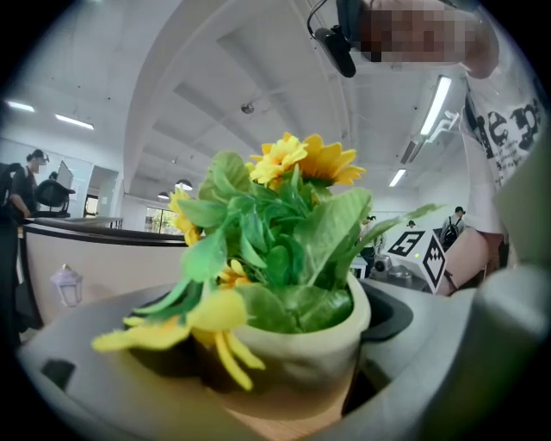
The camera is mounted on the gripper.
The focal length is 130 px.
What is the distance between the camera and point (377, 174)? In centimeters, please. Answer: 394.5
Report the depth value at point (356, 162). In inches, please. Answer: 143.7
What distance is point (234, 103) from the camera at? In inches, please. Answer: 87.4
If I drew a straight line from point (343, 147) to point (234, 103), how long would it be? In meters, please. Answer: 2.883
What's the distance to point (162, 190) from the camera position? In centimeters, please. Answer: 468.3
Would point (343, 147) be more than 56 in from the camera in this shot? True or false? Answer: true
